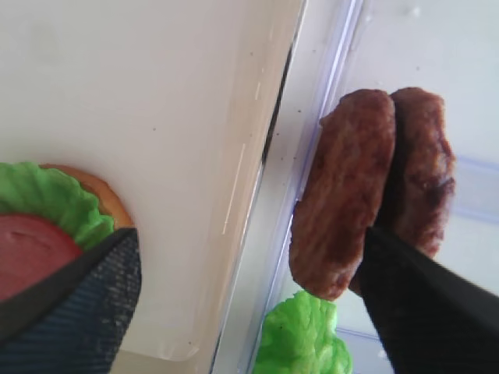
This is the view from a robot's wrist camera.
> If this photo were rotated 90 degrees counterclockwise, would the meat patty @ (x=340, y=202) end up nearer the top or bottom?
Top.
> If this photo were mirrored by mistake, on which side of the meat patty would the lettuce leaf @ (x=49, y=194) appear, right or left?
Right.
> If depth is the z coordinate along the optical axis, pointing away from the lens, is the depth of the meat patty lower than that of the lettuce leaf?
Yes.
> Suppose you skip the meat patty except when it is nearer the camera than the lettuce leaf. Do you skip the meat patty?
No.
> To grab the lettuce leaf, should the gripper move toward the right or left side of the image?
Left.
